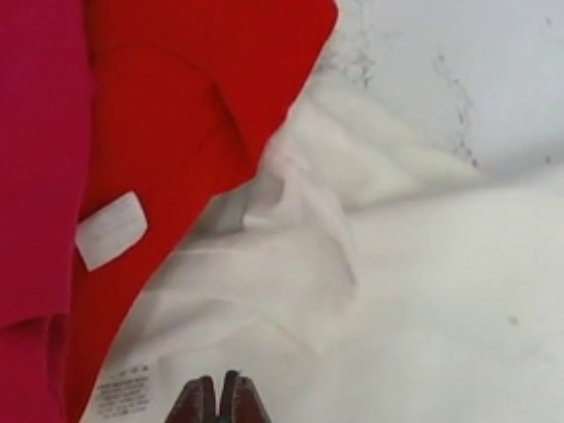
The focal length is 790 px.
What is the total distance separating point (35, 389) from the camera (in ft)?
0.728

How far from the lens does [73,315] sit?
0.832 feet

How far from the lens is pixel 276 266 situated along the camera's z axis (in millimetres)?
340

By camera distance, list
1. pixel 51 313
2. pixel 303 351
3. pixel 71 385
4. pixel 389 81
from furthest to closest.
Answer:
pixel 389 81 > pixel 303 351 > pixel 71 385 > pixel 51 313

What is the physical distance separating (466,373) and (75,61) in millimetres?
234

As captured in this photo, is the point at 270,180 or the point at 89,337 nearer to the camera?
the point at 89,337

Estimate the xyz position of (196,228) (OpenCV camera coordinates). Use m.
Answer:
(-0.039, 0.008, 0.355)

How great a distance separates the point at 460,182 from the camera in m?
0.403

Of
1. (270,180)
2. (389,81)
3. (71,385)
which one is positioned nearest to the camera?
(71,385)

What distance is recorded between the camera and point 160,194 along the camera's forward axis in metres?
0.279

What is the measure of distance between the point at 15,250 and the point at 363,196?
0.202 metres

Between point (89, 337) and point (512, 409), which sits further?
point (512, 409)

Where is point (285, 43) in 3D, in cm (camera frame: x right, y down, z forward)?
(0.1, -6.4, 31.3)

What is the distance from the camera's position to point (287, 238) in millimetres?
341

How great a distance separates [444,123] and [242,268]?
0.477 feet

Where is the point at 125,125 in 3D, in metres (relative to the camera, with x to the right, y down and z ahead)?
(-0.054, -0.029, 0.274)

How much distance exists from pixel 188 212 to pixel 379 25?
182mm

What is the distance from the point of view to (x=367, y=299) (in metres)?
0.378

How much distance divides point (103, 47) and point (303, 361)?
169mm

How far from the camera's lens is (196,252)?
0.337 meters

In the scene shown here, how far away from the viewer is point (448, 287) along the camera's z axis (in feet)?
1.268

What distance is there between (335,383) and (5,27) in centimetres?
20.9
